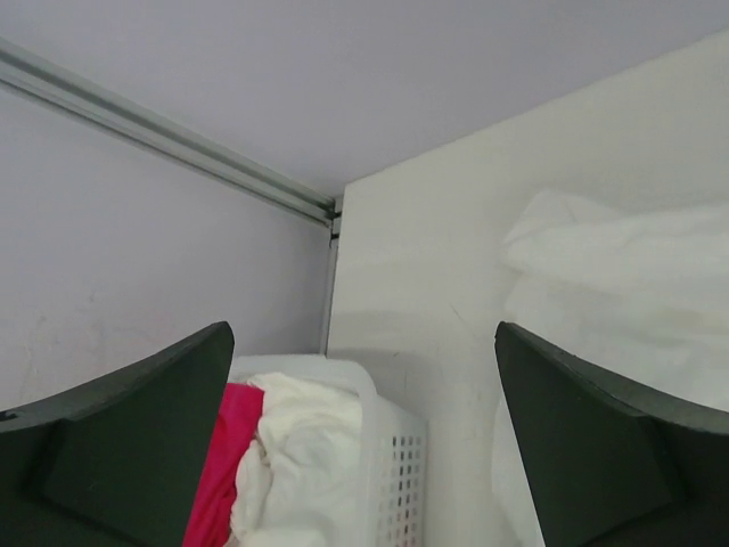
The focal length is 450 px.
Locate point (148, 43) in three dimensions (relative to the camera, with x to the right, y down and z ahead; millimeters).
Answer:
(-177, -192, 359)

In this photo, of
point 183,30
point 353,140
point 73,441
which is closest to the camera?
point 73,441

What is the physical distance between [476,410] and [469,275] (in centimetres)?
11.3

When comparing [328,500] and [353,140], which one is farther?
[353,140]

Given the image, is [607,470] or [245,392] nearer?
[607,470]

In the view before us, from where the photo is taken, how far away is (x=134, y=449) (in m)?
0.09

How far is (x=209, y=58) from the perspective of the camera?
0.37 meters

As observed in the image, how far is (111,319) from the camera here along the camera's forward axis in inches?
16.93

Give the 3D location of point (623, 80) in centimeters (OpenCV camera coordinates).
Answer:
(19.3, -15.0, 33.2)

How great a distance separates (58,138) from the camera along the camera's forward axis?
1.371ft

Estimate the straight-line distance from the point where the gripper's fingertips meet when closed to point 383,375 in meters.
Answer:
0.29

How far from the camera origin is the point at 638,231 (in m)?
0.30

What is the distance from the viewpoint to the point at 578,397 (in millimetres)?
91

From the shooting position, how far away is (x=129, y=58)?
0.38 m

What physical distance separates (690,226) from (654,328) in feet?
0.22

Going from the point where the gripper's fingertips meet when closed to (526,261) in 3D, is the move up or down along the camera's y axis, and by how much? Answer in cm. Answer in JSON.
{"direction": "up", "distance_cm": 3.2}

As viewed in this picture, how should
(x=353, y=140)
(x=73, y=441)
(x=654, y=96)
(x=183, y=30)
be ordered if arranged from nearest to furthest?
(x=73, y=441) → (x=654, y=96) → (x=183, y=30) → (x=353, y=140)

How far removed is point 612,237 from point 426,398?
0.19m

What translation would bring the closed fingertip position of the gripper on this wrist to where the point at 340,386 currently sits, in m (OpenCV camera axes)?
(-0.019, 0.065, 0.198)

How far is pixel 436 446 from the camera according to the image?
0.37m

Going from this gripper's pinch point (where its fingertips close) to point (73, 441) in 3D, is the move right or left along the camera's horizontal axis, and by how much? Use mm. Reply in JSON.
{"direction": "left", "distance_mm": 45}

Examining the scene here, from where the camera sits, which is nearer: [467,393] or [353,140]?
[467,393]

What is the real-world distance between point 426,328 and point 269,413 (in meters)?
0.15

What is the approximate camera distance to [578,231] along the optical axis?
0.33 meters

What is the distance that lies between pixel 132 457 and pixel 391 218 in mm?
412

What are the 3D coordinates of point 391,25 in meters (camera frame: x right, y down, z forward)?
(0.018, -0.183, 0.319)

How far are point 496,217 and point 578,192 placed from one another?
70 millimetres
